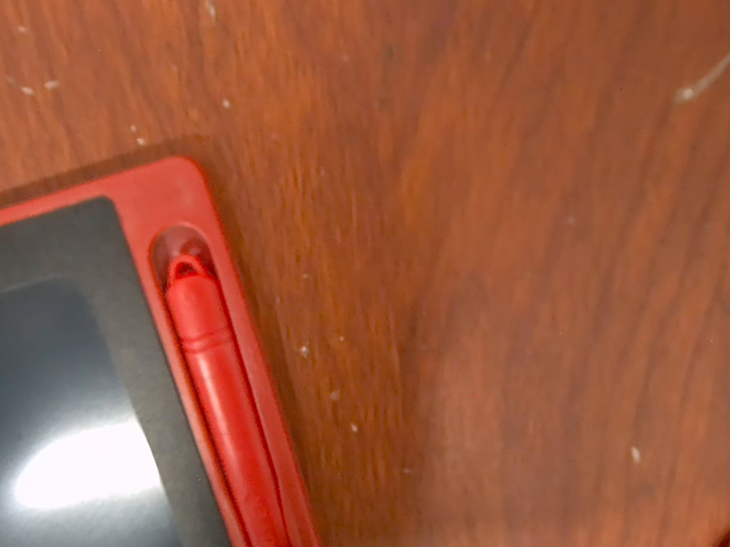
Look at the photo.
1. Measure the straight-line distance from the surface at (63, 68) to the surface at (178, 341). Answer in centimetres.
4.3 centimetres
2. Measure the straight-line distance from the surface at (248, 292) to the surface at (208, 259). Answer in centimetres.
0.8 centimetres
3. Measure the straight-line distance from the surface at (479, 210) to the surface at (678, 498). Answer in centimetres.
6.9 centimetres
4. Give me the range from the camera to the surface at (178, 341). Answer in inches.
3.1 inches
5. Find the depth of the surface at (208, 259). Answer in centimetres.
7.8 centimetres
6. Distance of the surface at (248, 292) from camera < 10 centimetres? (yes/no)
Yes
